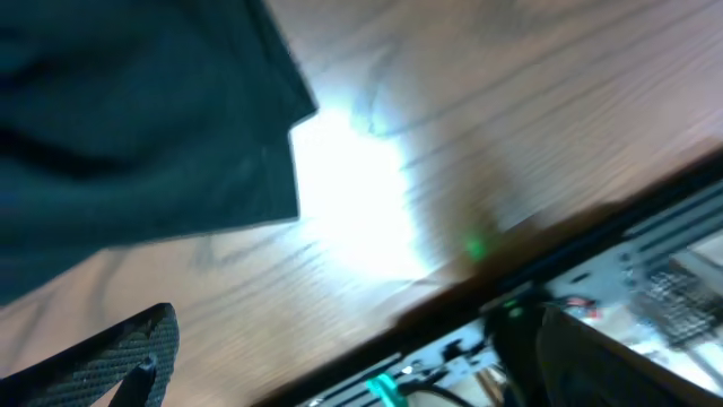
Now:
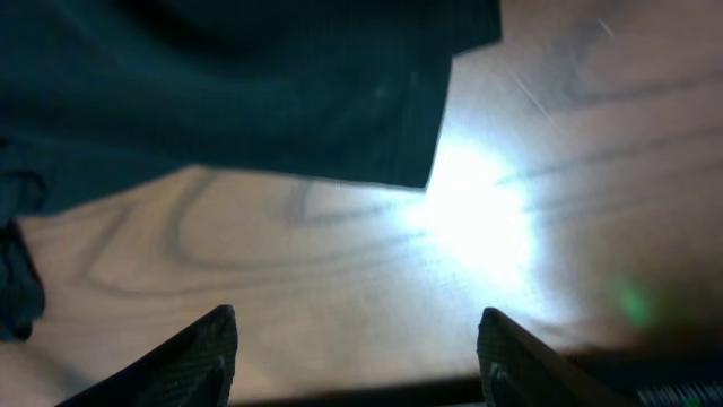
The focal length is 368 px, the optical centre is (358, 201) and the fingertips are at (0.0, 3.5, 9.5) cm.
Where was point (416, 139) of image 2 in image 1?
[281, 186]
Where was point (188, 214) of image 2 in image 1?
[108, 288]
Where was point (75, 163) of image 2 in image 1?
out of view
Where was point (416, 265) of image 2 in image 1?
[312, 269]
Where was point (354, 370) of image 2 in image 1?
[290, 363]
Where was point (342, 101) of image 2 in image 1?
[217, 175]
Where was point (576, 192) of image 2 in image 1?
[422, 179]
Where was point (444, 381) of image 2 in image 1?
[362, 344]
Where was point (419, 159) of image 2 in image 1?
[287, 199]
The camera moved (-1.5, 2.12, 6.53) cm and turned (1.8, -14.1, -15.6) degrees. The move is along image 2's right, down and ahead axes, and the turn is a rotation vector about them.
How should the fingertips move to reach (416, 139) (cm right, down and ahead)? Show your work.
Match in image 1: (281, 186)
Lens distortion: small
Corrected for the turn = (281, 186) rotated by (-1.8, 14.1, 15.6) degrees = (377, 190)
Parallax in y = 190 - 139 = 51 px
Pixels from centre = 190 - 201 = -11 px
Depth = (focal length * move down - pixels from centre * move ahead) / parallax = (368 * 2.12 - (-11) * 6.53) / 51 = (780.16 - (-71.83)) / 51 = 851.99 / 51 = 16.7 cm
Right of the camera = (x - centre x) * depth / focal length = (416 - 358) * 16.7 / 368 = 2.6 cm
Down from the camera = (y - centre y) * depth / focal length = (139 - 201) * 16.7 / 368 = -2.8 cm
From the fingertips = (right, down, depth) - fingertips = (2.6, -2.8, 16.7) - (0.0, 3.5, 9.5) = (2.6, -6.3, 7.2) cm
Is that point where the fingertips would close? no
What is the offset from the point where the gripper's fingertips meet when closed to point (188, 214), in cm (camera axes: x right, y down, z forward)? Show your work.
Match in image 1: (108, 288)
Lens distortion: small
Corrected for the turn = (108, 288) rotated by (-1.8, 14.1, 15.6) degrees = (209, 238)
Parallax in y = 238 - 214 = 24 px
Pixels from centre = 238 - 201 = 37 px
Depth = (focal length * move down - pixels from centre * move ahead) / parallax = (368 * 2.12 - 37 * 6.53) / 24 = (780.16 - 241.61) / 24 = 538.55 / 24 = 22.4 cm
Right of the camera = (x - centre x) * depth / focal length = (188 - 358) * 22.4 / 368 = -10.3 cm
Down from the camera = (y - centre y) * depth / focal length = (214 - 201) * 22.4 / 368 = 0.8 cm
From the fingertips = (right, down, depth) - fingertips = (-10.3, 0.8, 22.4) - (0.0, 3.5, 9.5) = (-10.3, -2.7, 12.9) cm
Is that point where the fingertips would close? no
